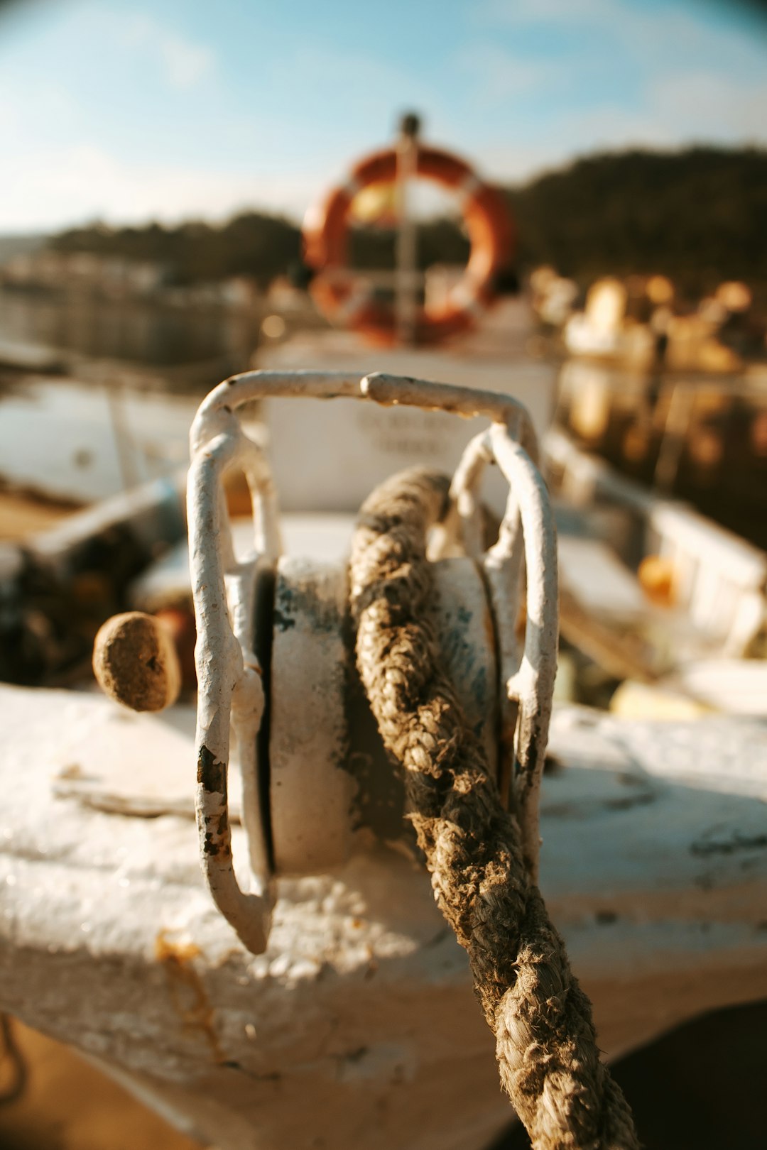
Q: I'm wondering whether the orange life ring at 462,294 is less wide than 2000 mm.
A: Yes
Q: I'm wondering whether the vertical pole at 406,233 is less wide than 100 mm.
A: Yes
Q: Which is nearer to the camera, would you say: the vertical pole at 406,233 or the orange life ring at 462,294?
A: The vertical pole
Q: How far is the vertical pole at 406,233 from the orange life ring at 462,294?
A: 0.486 m
